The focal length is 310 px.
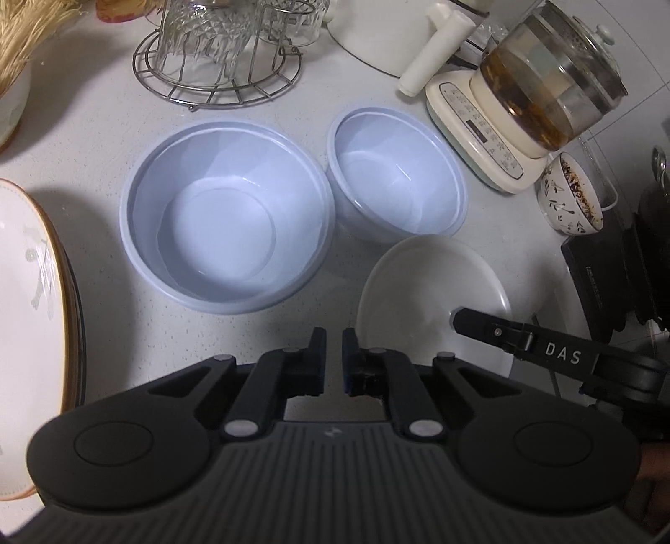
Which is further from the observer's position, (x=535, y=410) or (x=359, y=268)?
(x=359, y=268)

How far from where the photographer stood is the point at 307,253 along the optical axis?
0.176 m

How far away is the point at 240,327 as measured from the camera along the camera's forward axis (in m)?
0.183

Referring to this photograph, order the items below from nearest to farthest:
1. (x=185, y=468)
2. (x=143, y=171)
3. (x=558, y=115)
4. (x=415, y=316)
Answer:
(x=185, y=468)
(x=143, y=171)
(x=415, y=316)
(x=558, y=115)

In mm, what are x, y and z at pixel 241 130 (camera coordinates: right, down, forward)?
(-59, -84, 181)

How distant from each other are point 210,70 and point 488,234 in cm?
30.4

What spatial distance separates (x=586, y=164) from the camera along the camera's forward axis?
0.567m

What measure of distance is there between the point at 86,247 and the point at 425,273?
0.223 meters

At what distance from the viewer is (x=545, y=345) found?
0.422 feet

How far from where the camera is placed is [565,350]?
118mm

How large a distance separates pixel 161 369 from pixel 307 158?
15.5 centimetres

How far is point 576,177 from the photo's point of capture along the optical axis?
0.365 meters

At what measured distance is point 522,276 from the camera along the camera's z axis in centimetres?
30.2

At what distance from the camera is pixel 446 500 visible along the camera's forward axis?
0.038 metres

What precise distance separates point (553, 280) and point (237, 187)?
0.375m

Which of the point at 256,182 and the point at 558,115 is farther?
the point at 558,115

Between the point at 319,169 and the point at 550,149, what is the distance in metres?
0.325

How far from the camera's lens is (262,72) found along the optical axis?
0.248 metres

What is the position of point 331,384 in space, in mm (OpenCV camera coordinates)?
(-2, 79, 192)

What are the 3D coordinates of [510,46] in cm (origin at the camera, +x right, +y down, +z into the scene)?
(20.7, -25.5, 25.9)

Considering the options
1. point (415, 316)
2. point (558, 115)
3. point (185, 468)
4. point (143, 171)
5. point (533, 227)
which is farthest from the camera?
point (533, 227)

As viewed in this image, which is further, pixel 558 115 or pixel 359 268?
pixel 558 115

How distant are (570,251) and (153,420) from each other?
1.588 feet
